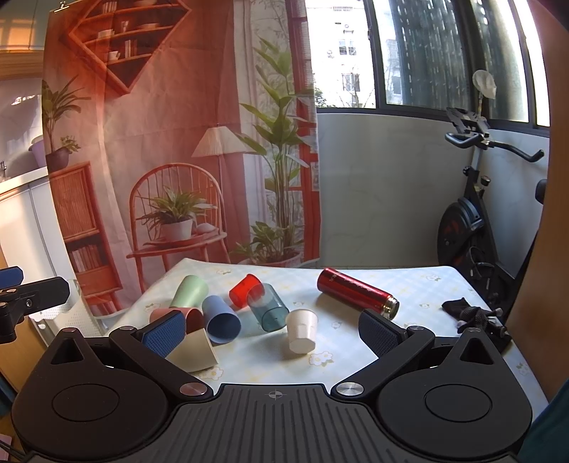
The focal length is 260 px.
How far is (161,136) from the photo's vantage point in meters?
0.915

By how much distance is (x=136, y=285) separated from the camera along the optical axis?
1.080 m

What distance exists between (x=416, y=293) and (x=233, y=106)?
963mm

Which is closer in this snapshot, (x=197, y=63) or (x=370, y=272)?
(x=370, y=272)

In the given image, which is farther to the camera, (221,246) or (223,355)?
(221,246)

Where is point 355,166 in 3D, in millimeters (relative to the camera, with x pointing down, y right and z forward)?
(-481, 478, 1450)

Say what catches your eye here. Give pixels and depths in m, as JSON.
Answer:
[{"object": "exercise bike", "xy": [473, 228], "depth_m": 0.988}, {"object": "black cloth", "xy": [469, 312], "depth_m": 0.446}, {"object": "table", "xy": [427, 292], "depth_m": 0.587}, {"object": "white cup", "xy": [302, 330], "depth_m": 0.453}, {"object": "red metal bottle", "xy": [356, 294], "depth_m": 0.548}]

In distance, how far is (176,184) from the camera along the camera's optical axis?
39.96 inches

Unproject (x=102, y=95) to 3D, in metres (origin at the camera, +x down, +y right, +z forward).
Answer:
(-0.591, -0.664, 0.743)

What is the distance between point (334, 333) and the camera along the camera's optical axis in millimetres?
504

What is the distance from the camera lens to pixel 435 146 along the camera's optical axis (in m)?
1.295

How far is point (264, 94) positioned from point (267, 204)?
19.96 inches

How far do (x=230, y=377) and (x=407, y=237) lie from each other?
1.500m

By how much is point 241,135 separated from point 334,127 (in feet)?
2.026

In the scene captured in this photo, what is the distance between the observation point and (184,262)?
858mm

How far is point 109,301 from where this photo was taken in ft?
3.389

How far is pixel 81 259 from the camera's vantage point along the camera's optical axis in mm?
917

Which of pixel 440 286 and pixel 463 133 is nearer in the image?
pixel 440 286
